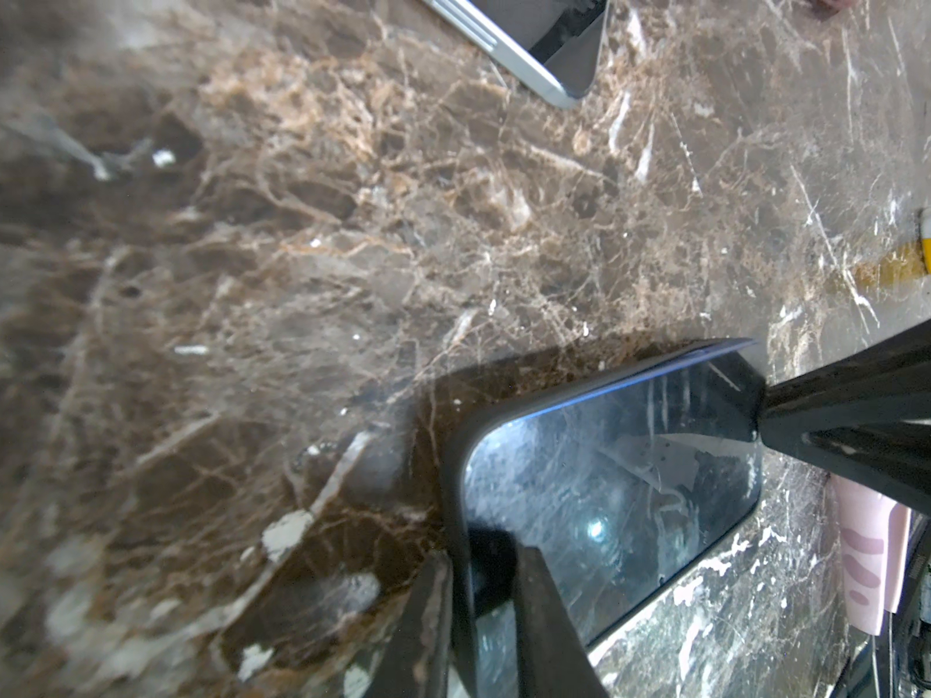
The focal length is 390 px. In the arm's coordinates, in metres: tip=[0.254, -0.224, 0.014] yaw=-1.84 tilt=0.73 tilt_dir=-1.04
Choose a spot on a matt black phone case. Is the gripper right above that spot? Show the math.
Matt black phone case: at (452, 483)
Going straight down, the gripper lands at: (478, 575)
Error right in the picture ≈ -0.009 m
Error up in the picture ≈ 0.022 m
Picture right, in the arm's axes = (cos(yaw), sin(yaw)) = (cos(-1.84), sin(-1.84)) = (-0.266, -0.964)
Picture up, in the arm's axes = (-sin(yaw), cos(yaw)) = (0.964, -0.266)
Move = error right × picture right + error up × picture up = -0.009 × (-0.266, -0.964) + 0.022 × (0.964, -0.266) = (0.024, 0.003) m
New position = tip + move = (0.254, -0.224) + (0.024, 0.003) = (0.278, -0.221) m
Distance to move = √(0.024² + 0.003²) = 0.024 m
Lined up (within 0.02 m)? 0.024 ≥ 0.02, so no
